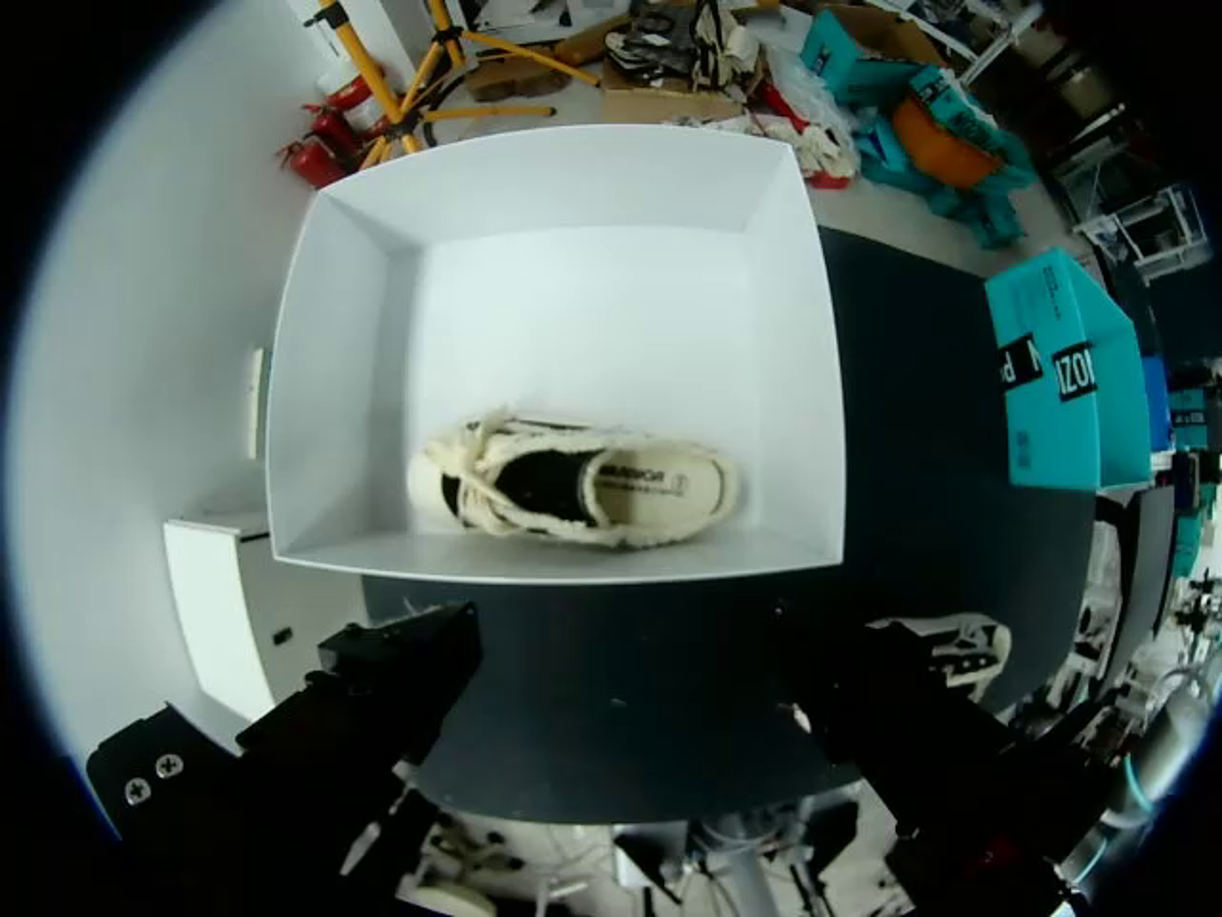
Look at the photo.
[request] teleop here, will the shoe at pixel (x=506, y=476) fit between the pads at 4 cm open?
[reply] No.
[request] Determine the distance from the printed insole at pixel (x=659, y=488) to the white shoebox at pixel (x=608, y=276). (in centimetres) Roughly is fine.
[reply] 20 cm.
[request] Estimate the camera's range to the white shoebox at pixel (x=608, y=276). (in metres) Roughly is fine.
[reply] 0.34 m.
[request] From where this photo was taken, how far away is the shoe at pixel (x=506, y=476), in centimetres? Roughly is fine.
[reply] 28 cm.
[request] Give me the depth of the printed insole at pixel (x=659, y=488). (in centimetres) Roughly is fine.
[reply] 32 cm.
